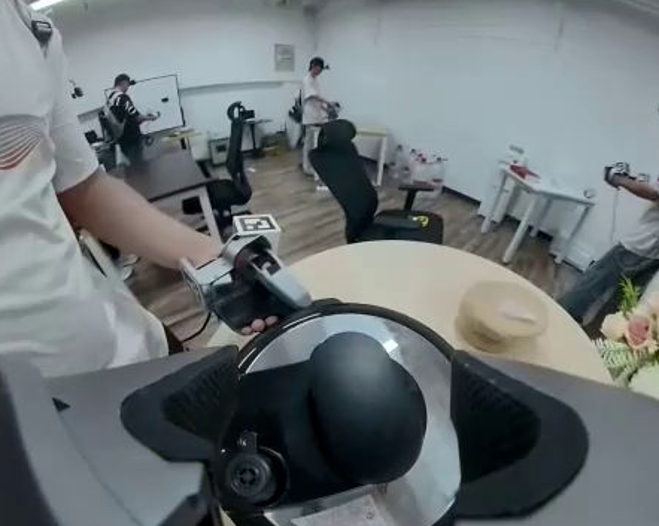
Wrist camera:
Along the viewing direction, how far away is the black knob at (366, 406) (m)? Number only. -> 0.12
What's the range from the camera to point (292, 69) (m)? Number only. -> 3.70
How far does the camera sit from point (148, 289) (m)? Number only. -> 1.50
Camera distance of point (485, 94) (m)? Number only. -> 1.89
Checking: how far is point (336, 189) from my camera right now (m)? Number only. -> 1.20
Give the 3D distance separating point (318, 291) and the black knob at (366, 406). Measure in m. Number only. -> 0.46
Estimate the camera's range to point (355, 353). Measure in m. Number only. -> 0.15
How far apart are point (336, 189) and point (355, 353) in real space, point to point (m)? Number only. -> 1.16
